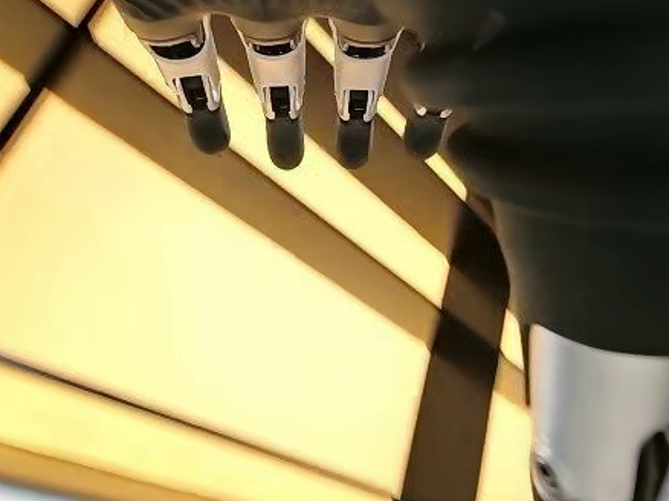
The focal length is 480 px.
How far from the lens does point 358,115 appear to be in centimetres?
17.5

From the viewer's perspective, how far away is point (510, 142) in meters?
0.07

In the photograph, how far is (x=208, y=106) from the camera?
152mm

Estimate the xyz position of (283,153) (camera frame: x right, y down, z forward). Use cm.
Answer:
(-2.1, -4.0, 19.5)

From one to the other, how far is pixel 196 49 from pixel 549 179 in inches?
3.95

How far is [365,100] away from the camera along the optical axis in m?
0.17

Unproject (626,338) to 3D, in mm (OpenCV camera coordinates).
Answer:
(47, 14, 80)

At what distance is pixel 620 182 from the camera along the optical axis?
0.211ft

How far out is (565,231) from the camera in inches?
2.87

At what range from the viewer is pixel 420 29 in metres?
0.07

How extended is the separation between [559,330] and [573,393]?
0.048 ft

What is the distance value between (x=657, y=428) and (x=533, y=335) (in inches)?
1.04

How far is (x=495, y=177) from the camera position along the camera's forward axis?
2.88 inches

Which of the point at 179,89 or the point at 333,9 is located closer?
the point at 333,9

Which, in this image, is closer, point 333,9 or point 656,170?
point 656,170
